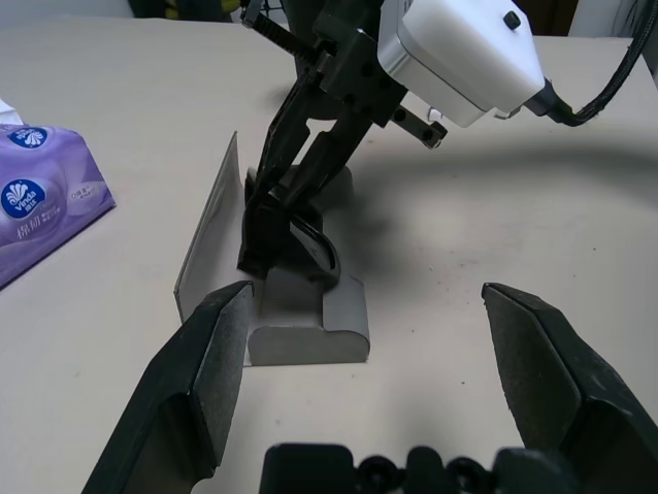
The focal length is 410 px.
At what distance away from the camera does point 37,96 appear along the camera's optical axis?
51.7 centimetres

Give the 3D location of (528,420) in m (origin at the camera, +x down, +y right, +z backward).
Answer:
(0.039, 0.044, -0.089)

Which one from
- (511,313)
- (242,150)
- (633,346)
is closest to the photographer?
(511,313)

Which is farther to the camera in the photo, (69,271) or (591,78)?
(591,78)

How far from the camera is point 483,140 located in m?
0.357

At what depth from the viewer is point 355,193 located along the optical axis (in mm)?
305

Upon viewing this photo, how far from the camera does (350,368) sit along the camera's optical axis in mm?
190

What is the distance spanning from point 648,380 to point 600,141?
9.47 inches

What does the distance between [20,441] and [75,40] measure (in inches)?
32.44

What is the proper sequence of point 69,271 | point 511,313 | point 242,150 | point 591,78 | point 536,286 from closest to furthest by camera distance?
point 511,313 < point 536,286 < point 69,271 < point 242,150 < point 591,78

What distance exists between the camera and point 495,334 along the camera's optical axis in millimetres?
111

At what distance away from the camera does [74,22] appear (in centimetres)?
90.1

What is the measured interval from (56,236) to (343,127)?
0.214m

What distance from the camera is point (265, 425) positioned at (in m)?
0.171

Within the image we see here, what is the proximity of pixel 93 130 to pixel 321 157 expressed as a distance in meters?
0.357

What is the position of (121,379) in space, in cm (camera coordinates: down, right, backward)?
(6.3, -10.0, -19.3)

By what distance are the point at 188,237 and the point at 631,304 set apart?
0.264 m

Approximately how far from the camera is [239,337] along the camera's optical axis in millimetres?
108

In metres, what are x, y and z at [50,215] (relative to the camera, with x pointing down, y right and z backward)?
(-0.021, -0.181, -0.260)

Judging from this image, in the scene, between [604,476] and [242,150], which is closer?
[604,476]

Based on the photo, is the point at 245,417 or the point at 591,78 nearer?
the point at 245,417

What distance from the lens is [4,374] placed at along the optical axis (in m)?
0.198

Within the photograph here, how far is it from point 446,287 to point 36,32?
1019mm
